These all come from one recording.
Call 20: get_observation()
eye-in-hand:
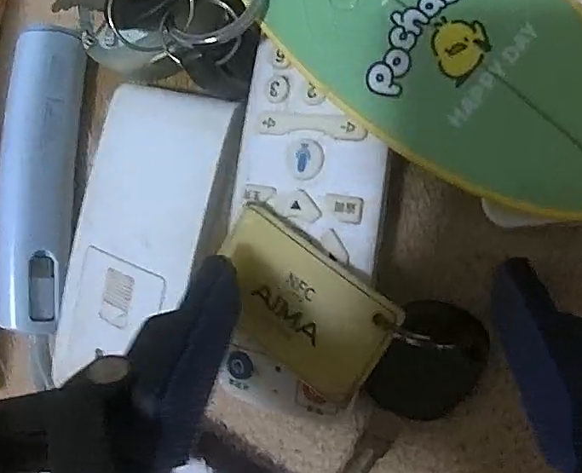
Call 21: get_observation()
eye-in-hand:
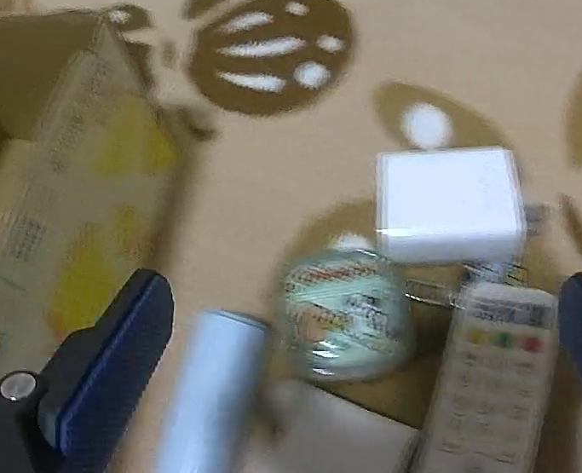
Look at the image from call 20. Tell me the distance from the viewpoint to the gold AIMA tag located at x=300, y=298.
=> Around 12.3 centimetres
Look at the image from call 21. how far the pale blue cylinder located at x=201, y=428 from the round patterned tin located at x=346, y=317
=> Around 7.5 centimetres
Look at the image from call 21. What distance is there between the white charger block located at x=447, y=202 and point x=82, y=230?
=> Around 15.6 centimetres
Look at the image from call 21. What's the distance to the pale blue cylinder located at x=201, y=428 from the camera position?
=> Around 20.4 centimetres
